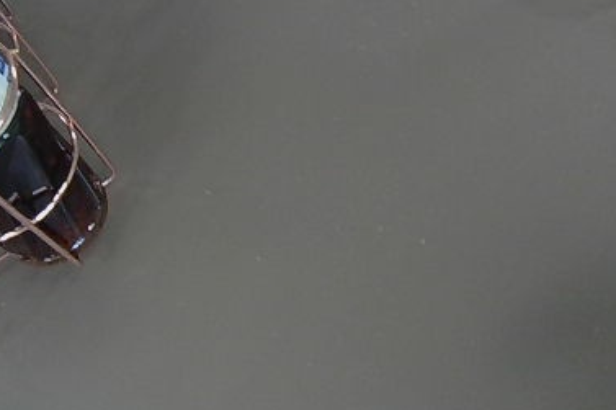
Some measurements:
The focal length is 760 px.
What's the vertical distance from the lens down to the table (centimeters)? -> ~36.0 cm
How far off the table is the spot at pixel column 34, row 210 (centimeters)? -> ~6.2 cm
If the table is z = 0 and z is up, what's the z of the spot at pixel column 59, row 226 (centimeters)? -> ~4.1 cm
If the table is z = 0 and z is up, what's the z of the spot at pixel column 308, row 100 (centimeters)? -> ~0.0 cm
